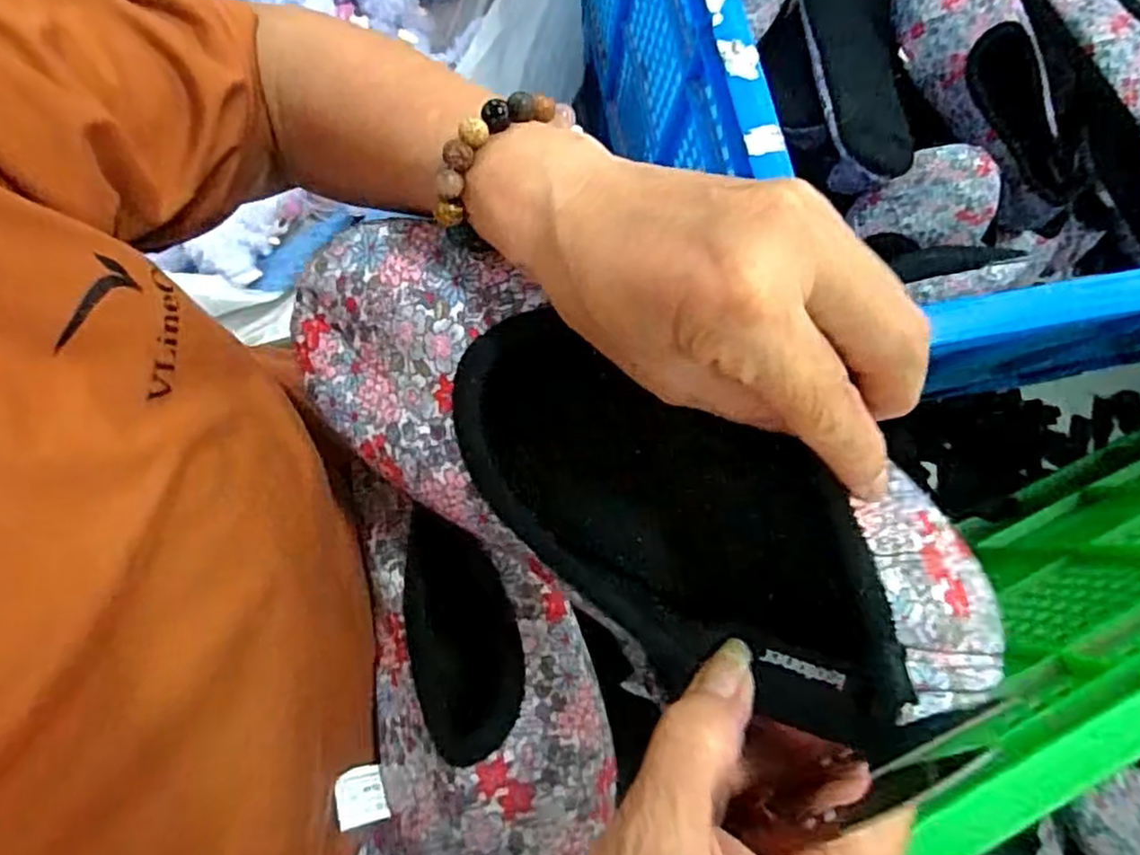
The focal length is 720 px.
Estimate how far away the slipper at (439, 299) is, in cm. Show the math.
Edge pixels: (294, 298), (1003, 670)
Physical size across the view ~ 26.5 cm
Apparent size = sqrt((1003 - 294)**2 + (670 - 298)**2) = 801 px
Distance = focal length * physical size / apparent size = 720 * 26.5 / 801 = 23.8 cm
